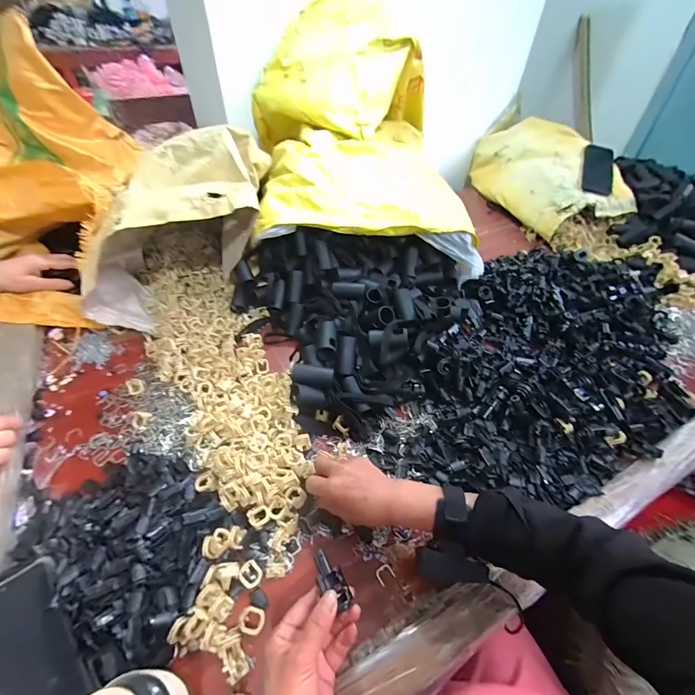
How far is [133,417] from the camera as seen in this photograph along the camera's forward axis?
0.503 meters

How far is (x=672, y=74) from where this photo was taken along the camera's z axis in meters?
1.167

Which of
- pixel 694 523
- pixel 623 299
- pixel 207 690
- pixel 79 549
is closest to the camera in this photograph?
pixel 207 690

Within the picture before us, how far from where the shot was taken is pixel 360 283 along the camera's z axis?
608 mm

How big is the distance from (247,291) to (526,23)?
119.5cm

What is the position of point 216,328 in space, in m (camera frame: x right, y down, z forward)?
(-0.246, -0.035, 0.623)

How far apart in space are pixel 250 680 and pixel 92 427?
39.3cm

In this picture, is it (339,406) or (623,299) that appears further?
(623,299)

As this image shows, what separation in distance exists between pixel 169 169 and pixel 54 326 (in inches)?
13.35

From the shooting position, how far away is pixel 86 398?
1.744 ft

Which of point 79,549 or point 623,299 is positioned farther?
point 623,299

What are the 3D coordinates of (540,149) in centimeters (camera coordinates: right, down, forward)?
(57.6, -59.1, 99.6)

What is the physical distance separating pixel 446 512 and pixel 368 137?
71.2cm

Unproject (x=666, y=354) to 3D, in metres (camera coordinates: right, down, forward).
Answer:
(0.599, 0.013, 0.624)

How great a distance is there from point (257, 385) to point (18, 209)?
0.625 meters

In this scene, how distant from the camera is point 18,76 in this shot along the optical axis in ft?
2.247

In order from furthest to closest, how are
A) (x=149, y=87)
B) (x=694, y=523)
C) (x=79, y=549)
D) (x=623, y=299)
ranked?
(x=149, y=87), (x=623, y=299), (x=694, y=523), (x=79, y=549)

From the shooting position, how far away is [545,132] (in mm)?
1055

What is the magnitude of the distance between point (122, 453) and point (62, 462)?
7.7cm

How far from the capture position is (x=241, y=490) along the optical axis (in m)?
0.422

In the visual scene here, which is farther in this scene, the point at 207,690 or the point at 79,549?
the point at 79,549

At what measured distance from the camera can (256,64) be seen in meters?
0.839

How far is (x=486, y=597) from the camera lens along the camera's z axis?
36.7cm
